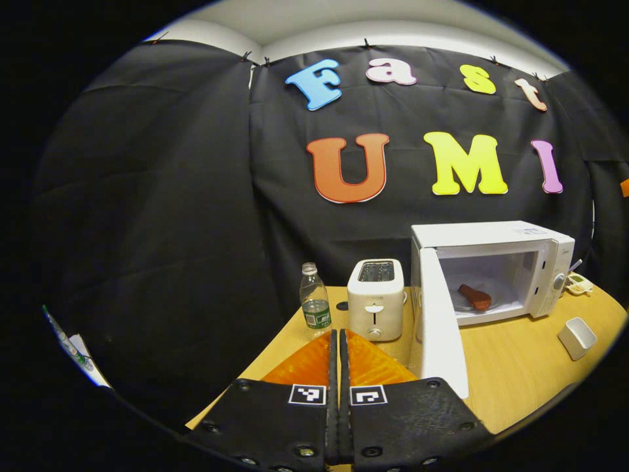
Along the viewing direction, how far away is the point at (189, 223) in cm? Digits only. 60.2
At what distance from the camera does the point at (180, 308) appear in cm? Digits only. 58.1
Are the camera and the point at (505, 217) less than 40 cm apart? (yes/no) no
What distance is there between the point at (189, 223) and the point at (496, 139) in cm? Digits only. 121.4
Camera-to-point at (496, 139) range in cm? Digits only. 51.9
